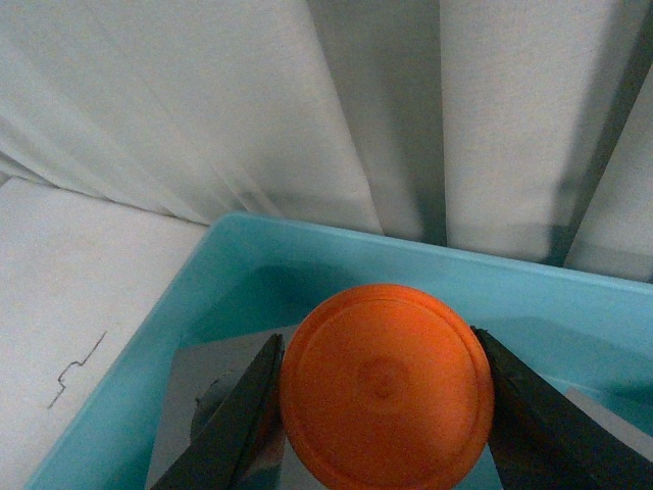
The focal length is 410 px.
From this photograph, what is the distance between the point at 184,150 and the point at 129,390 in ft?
0.52

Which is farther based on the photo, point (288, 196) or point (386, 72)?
point (288, 196)

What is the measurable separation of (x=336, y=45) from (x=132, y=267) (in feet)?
1.11

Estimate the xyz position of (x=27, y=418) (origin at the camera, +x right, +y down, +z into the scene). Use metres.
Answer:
(-0.260, 0.145, 0.348)

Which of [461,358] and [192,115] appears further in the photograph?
[192,115]

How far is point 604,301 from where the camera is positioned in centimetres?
17.2

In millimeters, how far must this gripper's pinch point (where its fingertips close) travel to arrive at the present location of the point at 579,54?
113

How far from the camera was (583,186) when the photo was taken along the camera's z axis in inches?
6.89

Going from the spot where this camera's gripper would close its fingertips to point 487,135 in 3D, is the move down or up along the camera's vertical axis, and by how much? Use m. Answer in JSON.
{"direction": "up", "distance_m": 0.066}

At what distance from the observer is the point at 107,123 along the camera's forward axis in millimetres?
303

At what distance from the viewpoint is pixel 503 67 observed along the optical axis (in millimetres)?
128

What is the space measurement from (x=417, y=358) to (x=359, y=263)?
0.501ft

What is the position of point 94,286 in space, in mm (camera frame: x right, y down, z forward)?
(-245, 38, 425)

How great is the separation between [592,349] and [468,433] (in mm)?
159

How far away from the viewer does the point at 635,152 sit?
0.14 m

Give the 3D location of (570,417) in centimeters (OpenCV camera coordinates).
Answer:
(4.2, 2.9, 6.9)

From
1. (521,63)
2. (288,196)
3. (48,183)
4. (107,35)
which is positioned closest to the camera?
(521,63)

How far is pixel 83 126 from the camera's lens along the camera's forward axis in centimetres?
32.9

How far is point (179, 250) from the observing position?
41.5 centimetres

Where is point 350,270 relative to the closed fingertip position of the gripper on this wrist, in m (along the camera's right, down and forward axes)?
(0.006, -0.010, 0.149)

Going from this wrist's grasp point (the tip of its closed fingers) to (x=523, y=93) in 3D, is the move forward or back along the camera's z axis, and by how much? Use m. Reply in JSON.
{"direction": "forward", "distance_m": 0.036}

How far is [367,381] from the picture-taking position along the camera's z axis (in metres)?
0.09

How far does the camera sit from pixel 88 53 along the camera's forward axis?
9.18 inches

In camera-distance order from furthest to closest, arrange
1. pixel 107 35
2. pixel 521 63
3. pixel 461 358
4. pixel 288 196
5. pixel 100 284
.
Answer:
pixel 100 284, pixel 288 196, pixel 107 35, pixel 521 63, pixel 461 358

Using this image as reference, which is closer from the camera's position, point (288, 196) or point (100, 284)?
point (288, 196)

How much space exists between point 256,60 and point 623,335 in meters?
0.21

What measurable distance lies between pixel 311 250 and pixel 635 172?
0.540 ft
